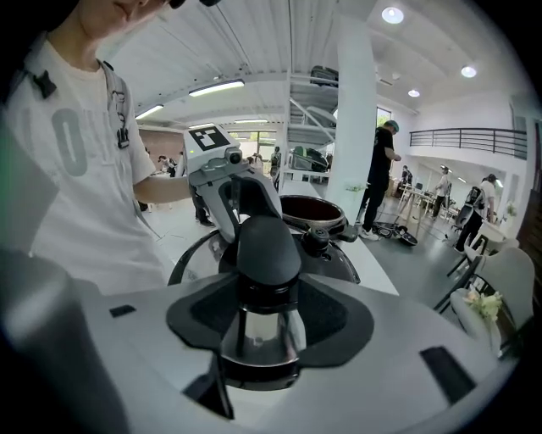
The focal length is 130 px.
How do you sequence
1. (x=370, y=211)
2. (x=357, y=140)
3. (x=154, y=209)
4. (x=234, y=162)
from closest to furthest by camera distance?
(x=234, y=162)
(x=357, y=140)
(x=370, y=211)
(x=154, y=209)

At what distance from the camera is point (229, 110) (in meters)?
3.700

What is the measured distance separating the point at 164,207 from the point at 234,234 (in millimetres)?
3819

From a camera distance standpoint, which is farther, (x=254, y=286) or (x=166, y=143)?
(x=166, y=143)

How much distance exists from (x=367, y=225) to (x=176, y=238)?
8.946ft

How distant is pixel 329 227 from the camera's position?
27.5 cm

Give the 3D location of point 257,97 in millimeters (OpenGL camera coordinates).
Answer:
(-342, 3167, -2874)

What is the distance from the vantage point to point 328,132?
3.119ft

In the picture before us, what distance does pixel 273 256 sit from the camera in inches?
4.22

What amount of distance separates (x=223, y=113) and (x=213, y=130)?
520.7 cm

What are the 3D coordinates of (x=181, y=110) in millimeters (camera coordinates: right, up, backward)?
(-2998, 3419, -3141)

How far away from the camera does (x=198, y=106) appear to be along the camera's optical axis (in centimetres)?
308.8

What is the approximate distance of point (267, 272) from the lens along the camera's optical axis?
3.79 inches

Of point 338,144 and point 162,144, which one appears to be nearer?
point 338,144

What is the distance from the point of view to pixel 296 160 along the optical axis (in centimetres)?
116.5

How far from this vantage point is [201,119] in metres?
3.926

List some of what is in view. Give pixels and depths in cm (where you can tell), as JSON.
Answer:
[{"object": "pot", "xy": [309, 212]}, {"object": "knob", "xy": [267, 246], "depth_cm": 11.6}]

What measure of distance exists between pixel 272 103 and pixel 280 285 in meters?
4.575
